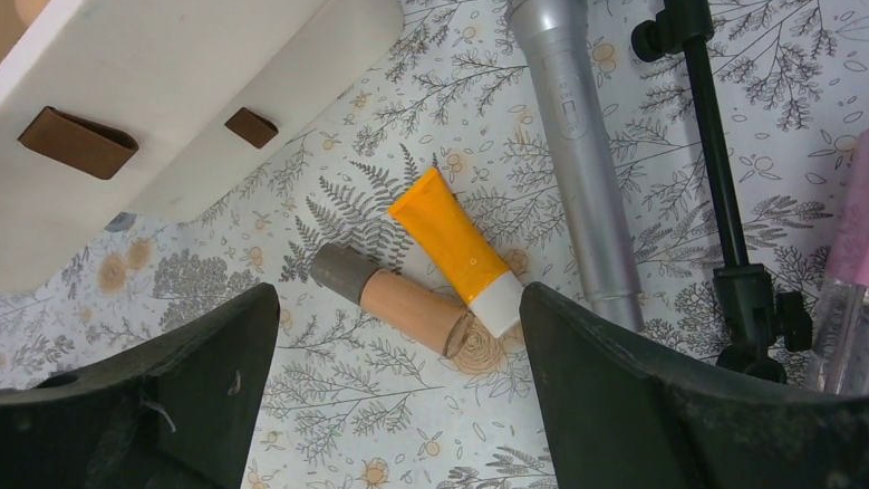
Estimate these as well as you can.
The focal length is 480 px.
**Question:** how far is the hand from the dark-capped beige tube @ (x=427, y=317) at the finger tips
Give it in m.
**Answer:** 0.158 meters.

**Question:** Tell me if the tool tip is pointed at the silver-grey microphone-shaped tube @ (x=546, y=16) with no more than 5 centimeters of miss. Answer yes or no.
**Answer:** No.

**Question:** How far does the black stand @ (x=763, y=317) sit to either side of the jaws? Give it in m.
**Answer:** Right 0.169 meters.

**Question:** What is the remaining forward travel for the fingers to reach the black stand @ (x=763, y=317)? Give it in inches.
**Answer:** 1.2 inches.

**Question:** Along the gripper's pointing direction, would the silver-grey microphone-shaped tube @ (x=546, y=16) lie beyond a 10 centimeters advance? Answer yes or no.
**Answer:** Yes.

